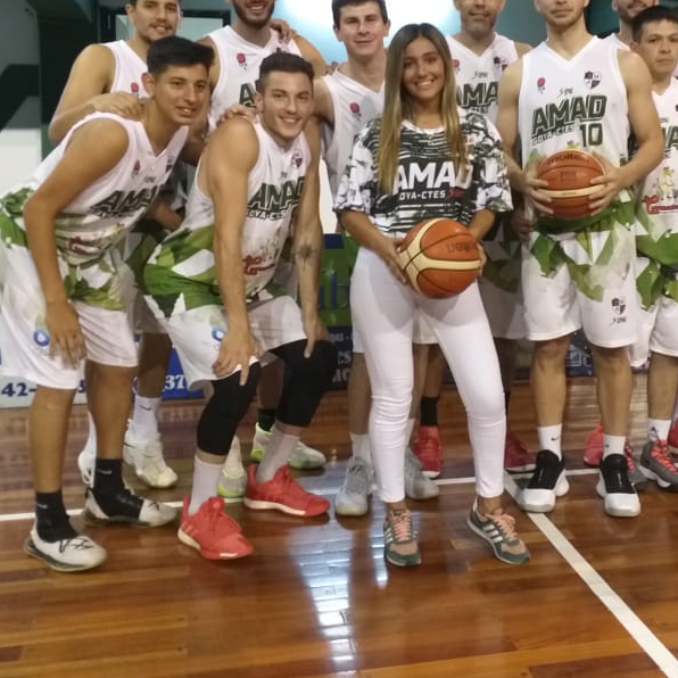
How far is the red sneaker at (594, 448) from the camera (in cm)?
363.1
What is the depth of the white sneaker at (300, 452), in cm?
359.8
